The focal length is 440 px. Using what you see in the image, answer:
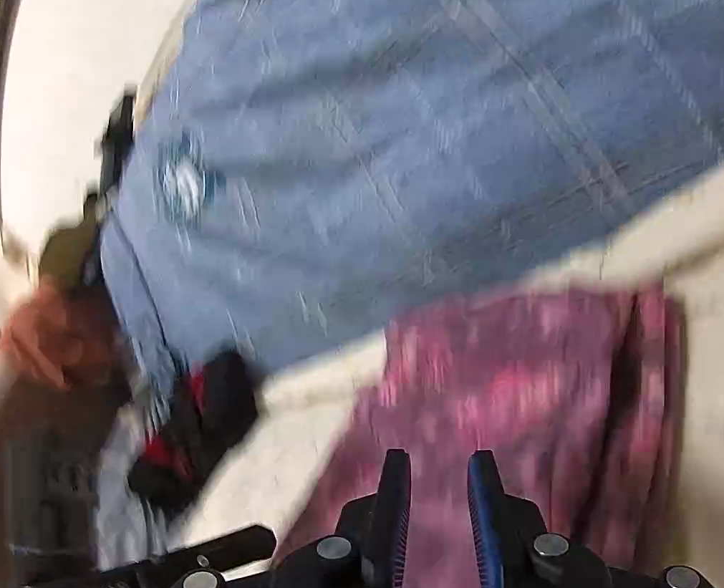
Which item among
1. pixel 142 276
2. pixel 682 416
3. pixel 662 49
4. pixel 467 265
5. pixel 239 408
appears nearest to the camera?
pixel 682 416

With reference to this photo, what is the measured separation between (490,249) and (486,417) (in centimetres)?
15.9

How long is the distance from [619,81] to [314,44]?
0.782 ft

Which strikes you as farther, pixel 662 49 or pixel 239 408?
pixel 239 408

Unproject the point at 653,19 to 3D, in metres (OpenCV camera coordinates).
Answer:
(0.157, -0.167, 0.179)

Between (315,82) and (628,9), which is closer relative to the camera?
(628,9)

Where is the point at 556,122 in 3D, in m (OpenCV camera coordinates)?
(0.119, -0.113, 0.249)

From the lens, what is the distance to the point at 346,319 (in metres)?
0.448

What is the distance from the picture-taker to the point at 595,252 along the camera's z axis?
10.32 inches

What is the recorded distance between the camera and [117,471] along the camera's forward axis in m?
0.720

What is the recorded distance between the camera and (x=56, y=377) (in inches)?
30.67

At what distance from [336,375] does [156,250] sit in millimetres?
360

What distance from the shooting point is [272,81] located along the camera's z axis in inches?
14.65

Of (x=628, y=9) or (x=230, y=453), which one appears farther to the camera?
(x=230, y=453)

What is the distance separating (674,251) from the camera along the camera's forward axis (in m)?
0.206

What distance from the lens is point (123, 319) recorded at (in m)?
0.805

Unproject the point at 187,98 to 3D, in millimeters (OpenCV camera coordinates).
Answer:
(-208, -228, 452)

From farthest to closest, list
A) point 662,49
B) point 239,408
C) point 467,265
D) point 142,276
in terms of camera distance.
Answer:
point 142,276 > point 239,408 > point 467,265 > point 662,49

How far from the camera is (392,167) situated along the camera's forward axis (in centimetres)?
34.4

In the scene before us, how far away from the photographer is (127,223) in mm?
657

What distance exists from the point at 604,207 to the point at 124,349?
93.2cm

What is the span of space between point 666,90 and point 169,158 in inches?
20.89

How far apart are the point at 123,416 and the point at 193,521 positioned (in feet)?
1.278
